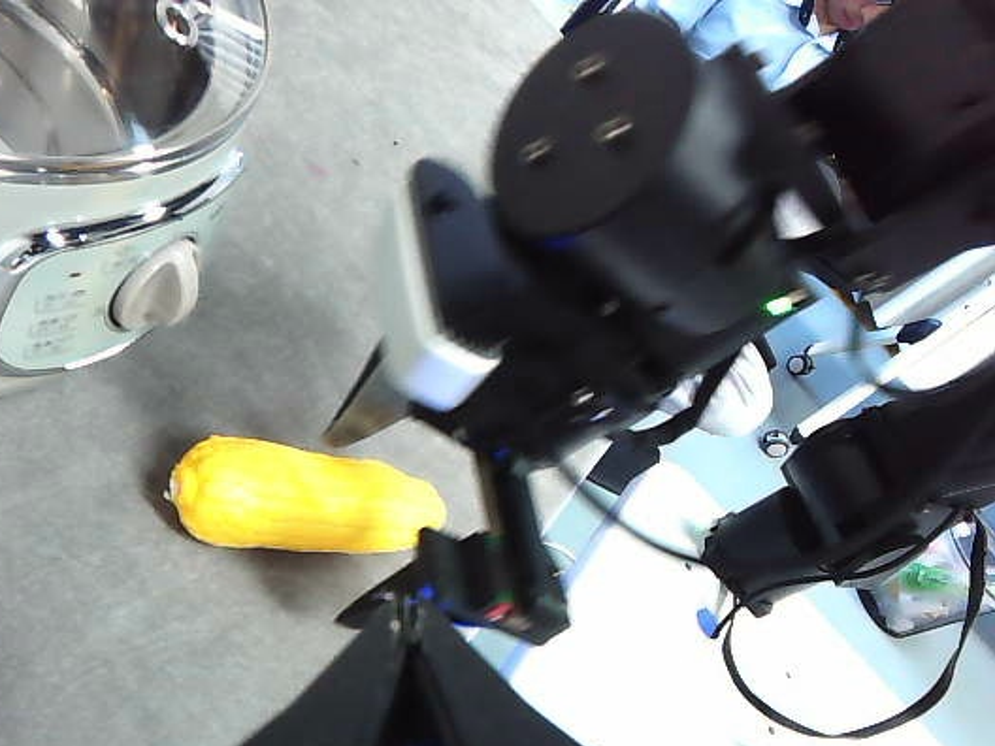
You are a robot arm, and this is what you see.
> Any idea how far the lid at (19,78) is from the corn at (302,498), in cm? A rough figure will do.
23 centimeters.
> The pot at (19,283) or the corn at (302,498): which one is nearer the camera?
The pot.
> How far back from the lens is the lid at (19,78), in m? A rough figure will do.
0.38 meters.
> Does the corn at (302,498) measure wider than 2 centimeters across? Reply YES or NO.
YES.
